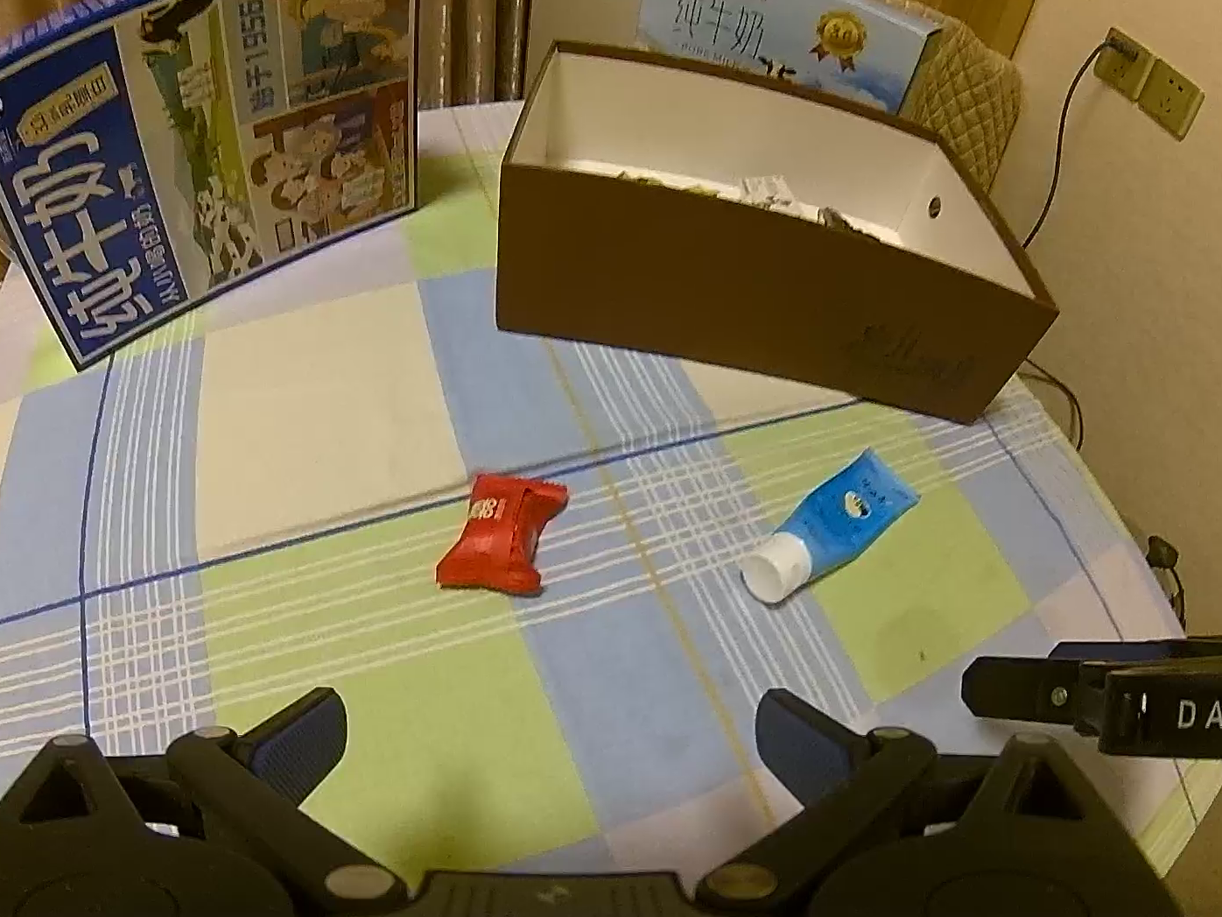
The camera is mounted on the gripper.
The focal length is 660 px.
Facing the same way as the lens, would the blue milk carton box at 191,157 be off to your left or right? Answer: left
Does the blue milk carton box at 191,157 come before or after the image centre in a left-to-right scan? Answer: before
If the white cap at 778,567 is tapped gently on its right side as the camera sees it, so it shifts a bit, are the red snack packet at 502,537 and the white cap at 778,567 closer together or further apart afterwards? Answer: closer together
